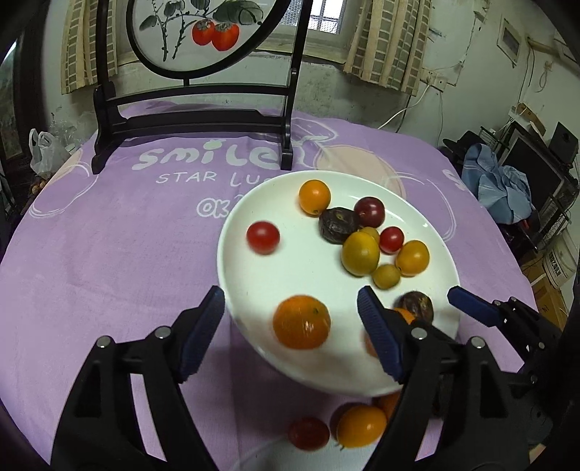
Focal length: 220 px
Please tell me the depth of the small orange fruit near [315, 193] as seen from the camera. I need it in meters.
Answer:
Estimated at 0.24 m.
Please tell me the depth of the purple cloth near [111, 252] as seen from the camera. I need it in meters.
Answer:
Estimated at 0.18 m.
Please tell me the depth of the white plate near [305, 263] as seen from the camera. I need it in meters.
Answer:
Estimated at 0.22 m.
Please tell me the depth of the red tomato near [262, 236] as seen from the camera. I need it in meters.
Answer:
Estimated at 0.20 m.
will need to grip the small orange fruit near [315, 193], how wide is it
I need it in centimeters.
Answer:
I'd estimate 4 cm.
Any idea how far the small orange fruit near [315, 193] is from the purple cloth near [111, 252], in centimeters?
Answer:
Just about 24 cm.
